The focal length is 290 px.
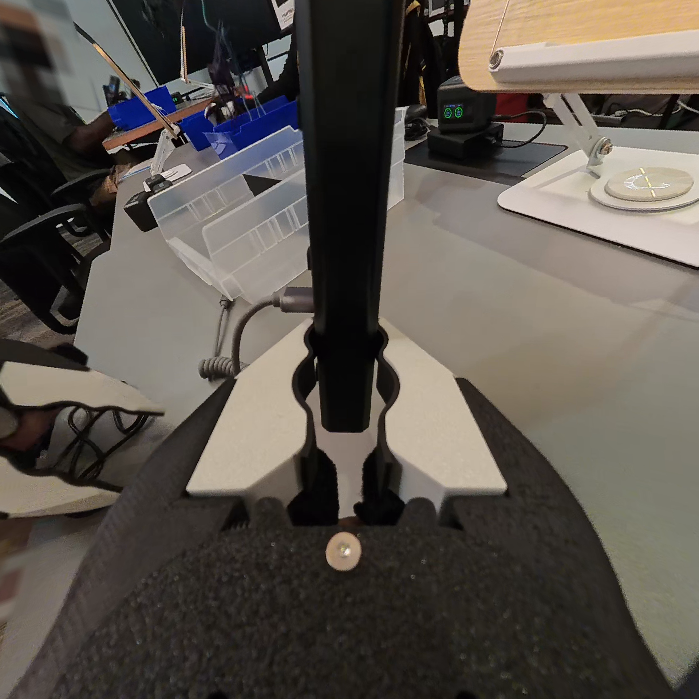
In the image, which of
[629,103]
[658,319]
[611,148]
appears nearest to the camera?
[658,319]

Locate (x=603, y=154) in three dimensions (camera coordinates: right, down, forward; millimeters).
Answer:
(282, -216, 326)

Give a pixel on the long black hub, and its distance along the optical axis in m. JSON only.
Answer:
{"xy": [342, 189], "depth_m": 0.081}

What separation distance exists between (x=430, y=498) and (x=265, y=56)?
13.979ft

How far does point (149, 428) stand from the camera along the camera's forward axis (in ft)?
0.852

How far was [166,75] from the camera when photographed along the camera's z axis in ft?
8.987

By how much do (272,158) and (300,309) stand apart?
432mm

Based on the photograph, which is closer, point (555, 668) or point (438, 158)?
point (555, 668)

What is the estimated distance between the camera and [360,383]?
0.400 ft

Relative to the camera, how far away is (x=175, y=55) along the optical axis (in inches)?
104.26

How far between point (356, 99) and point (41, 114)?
2.590m

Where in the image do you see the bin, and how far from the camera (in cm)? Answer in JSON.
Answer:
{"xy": [242, 223], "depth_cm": 29.5}

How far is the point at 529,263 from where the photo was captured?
0.269 metres

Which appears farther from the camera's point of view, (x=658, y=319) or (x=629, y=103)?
(x=629, y=103)

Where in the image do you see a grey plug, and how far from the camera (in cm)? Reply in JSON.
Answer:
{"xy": [294, 304], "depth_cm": 13.7}

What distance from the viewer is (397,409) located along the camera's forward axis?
8.3 centimetres

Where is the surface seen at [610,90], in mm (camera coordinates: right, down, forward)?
(178, -177, 200)

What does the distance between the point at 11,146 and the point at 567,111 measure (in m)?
2.658

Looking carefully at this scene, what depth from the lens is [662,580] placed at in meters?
0.125

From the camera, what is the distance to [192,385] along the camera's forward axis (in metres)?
0.282
